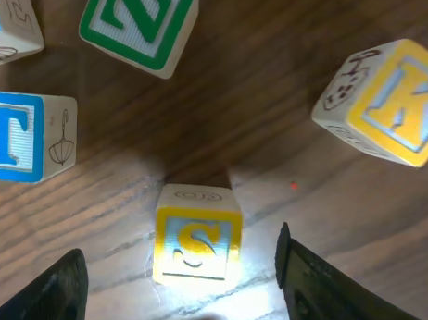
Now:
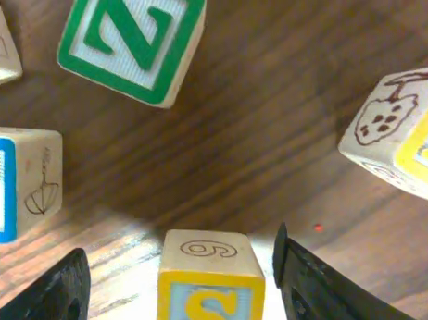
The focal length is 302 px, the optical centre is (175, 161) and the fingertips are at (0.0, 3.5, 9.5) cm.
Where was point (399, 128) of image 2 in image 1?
[353, 93]
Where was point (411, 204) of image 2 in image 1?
[372, 166]
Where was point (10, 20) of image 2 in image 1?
[34, 2]
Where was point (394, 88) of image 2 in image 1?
[355, 63]
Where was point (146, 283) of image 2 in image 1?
[146, 231]
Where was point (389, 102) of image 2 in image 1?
[350, 75]
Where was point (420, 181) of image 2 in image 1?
[367, 136]
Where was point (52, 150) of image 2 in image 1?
[69, 112]
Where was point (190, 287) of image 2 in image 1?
[182, 221]
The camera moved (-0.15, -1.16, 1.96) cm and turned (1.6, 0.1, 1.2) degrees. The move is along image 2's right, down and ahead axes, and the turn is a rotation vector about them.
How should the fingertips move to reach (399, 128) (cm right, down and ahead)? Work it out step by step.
In image 1: (353, 93)
Lens distortion: small
Corrected for the turn = (353, 93) rotated by (-1.6, -0.1, -1.2) degrees = (350, 98)
Disparity in x = 350 − 399 = -49 px
Pixels from centre = 350 − 175 = 175 px
Depth = (focal length × move right − pixels from centre × move ahead) / disparity = (302 × (-0.15) − 175 × 1.96) / (-49) = (-45.3 − 343) / (-49) = -388.3 / (-49) = 7.9 cm
Right of the camera = (x − centre x) × depth / focal length = (399 − 175) × 7.9 / 302 = 5.9 cm
Down from the camera = (y − centre y) × depth / focal length = (128 − 161) × 7.9 / 302 = -0.9 cm
From the fingertips = (right, down, depth) − fingertips = (5.9, -0.9, 7.9) − (0.0, 3.5, 9.5) = (5.9, -4.4, -1.6) cm
Is that point where the fingertips would close? no
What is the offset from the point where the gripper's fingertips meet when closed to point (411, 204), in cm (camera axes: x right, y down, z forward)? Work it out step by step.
In image 1: (372, 166)
Lens distortion: small
Corrected for the turn = (372, 166) rotated by (-1.6, -0.1, -1.2) degrees = (372, 170)
Disparity in x = 372 − 411 = -39 px
Pixels from centre = 372 − 175 = 197 px
Depth = (focal length × move right − pixels from centre × move ahead) / disparity = (302 × (-0.15) − 197 × 1.96) / (-39) = (-45.3 − 386.12) / (-39) = -431.42 / (-39) = 11.1 cm
Right of the camera = (x − centre x) × depth / focal length = (411 − 175) × 11.1 / 302 = 8.7 cm
Down from the camera = (y − centre y) × depth / focal length = (204 − 161) × 11.1 / 302 = 1.6 cm
From the fingertips = (right, down, depth) − fingertips = (8.7, 1.6, 11.1) − (0.0, 3.5, 9.5) = (8.7, -1.9, 1.6) cm
Is that point where the fingertips would close? no
